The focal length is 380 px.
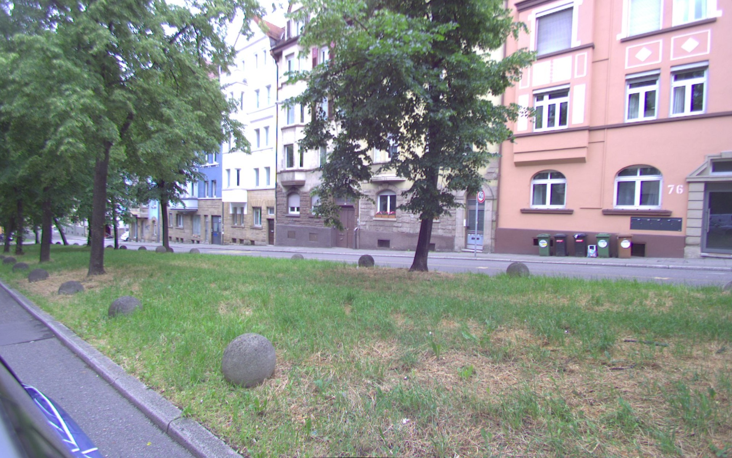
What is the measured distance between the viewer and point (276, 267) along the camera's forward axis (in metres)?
11.0

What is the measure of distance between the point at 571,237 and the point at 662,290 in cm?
1055

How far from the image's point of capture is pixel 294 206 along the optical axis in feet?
95.0

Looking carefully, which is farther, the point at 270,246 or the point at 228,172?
the point at 228,172

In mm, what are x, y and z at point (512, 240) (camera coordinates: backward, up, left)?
(-17508, -560, -6986)

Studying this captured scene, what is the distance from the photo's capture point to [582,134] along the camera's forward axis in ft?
50.5

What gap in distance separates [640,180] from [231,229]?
30332 mm

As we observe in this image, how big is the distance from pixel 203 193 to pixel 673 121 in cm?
3689

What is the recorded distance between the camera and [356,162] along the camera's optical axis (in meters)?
8.15

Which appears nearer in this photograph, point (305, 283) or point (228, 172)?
point (305, 283)

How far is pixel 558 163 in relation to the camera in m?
16.2

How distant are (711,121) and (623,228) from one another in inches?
172

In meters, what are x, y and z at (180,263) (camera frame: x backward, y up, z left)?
(-13.81, -1.27, 6.51)

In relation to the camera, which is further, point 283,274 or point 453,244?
point 453,244

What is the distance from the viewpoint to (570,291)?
621 cm

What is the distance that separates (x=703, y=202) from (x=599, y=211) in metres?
3.10

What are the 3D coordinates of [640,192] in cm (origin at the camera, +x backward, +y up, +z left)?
(-1454, 131, -1072)

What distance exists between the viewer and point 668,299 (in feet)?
16.8

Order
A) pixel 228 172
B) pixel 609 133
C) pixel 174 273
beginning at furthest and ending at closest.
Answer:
pixel 228 172, pixel 609 133, pixel 174 273

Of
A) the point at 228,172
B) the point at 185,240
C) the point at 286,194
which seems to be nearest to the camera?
the point at 286,194

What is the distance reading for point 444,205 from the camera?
7.83 m

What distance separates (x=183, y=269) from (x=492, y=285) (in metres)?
8.85

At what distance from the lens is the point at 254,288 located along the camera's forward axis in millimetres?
7829
